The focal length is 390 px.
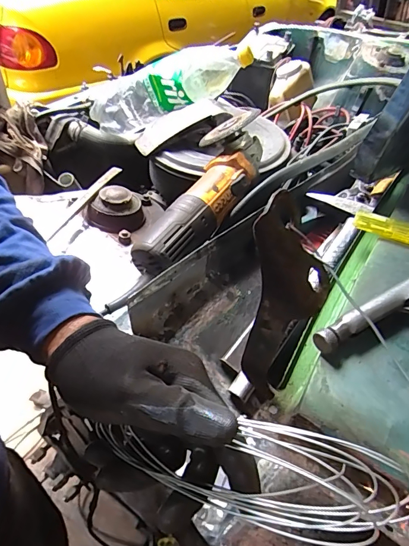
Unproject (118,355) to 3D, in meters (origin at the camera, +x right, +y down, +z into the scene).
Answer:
(-0.056, 0.053, 0.254)

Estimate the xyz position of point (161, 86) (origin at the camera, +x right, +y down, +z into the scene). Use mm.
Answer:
(-76, -330, 698)

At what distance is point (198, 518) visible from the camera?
1.113 ft

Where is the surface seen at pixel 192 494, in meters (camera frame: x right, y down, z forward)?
(-0.008, 0.140, 0.249)

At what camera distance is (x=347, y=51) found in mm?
1248

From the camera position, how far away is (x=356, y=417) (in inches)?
10.06

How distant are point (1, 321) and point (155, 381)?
0.432 feet

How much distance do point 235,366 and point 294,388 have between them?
4.06 inches

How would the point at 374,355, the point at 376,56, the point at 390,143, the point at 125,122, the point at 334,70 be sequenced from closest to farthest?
the point at 374,355 < the point at 390,143 < the point at 125,122 < the point at 376,56 < the point at 334,70

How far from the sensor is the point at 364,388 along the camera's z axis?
26.8 centimetres

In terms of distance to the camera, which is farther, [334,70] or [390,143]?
[334,70]

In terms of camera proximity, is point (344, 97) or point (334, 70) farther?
point (334, 70)

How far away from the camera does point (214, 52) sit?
687mm

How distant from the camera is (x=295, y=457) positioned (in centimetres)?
27.3

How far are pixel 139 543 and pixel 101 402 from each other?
1058mm

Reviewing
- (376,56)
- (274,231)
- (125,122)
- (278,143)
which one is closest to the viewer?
(274,231)

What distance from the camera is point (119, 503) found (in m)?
1.153

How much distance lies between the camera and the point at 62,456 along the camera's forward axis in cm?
83.7

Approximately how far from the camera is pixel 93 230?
497mm

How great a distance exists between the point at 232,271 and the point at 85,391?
0.273 metres

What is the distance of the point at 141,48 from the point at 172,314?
102.04 inches

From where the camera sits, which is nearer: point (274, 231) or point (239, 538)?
point (274, 231)

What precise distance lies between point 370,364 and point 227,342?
0.570ft
